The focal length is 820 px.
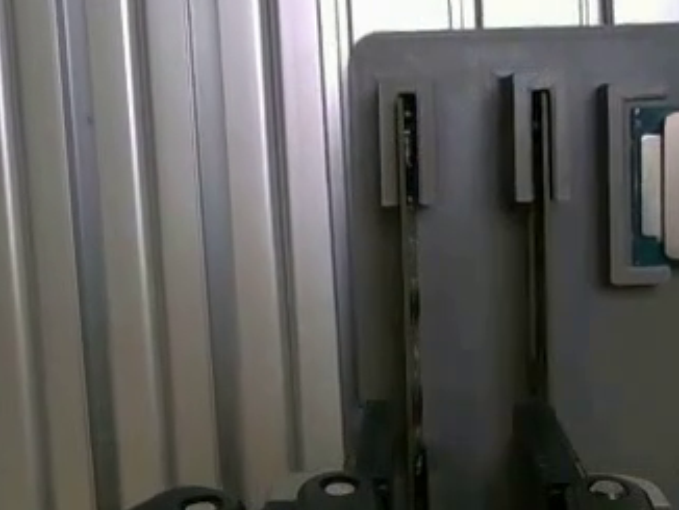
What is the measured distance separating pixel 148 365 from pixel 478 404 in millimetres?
102

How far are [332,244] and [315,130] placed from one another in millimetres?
36

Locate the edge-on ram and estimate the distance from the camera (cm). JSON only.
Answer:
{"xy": [409, 288], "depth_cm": 23.8}

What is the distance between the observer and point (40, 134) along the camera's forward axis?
0.256 metres

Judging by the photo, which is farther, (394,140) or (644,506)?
(394,140)

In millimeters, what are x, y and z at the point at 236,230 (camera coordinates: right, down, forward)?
(-32, -8, 256)

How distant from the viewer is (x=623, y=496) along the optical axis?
0.108 meters

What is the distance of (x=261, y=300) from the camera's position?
0.847 ft

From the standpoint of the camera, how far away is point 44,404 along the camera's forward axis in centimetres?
26.6

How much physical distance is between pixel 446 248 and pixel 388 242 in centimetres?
1.8

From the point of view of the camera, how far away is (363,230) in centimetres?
24.9

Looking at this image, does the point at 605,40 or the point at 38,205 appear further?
the point at 38,205

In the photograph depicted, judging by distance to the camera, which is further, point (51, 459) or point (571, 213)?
point (51, 459)

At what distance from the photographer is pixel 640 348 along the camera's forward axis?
0.799 feet

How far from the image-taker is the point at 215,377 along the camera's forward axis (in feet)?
0.862

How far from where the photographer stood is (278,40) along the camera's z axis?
0.249 m

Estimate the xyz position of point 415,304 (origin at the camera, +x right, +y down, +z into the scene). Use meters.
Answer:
(0.023, 0.015, 0.244)

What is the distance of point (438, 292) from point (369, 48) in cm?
7.6
